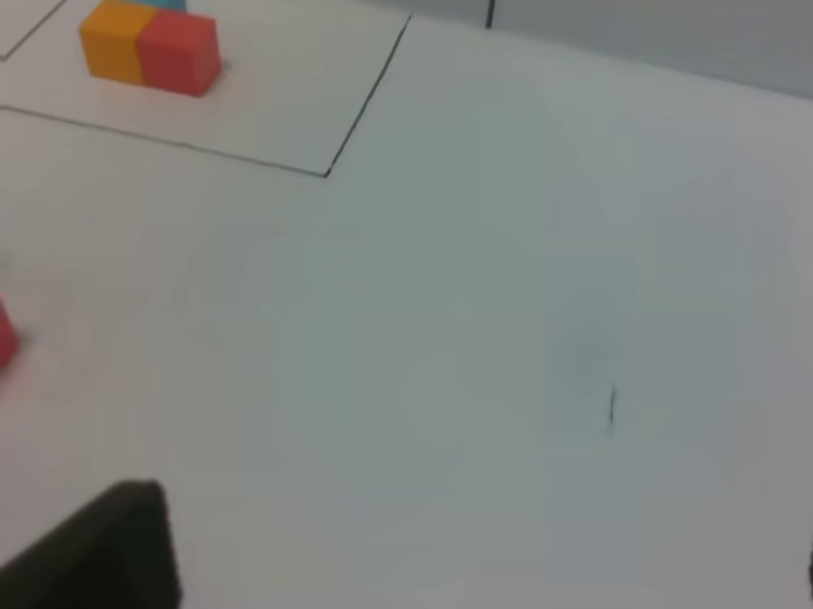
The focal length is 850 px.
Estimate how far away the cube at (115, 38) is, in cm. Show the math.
Actual size ≈ 5.6 cm
Edge pixels: (107, 77), (123, 0)
Size in the image = √((123 − 107)² + (77 − 0)²) = 79 px
Distance = focal length × actual size ÷ size in the image = 850 × 5.6 ÷ 79 = 60.3 cm
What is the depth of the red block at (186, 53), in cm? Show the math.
Actual size ≈ 5.7 cm
Edge pixels: (138, 45), (220, 60)
Size in the image = √((220 − 138)² + (60 − 45)²) = 83 px
Distance = focal length × actual size ÷ size in the image = 850 × 5.7 ÷ 83 = 58.4 cm
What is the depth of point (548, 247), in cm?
53.7
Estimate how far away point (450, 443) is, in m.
0.43
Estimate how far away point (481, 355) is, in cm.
47.0
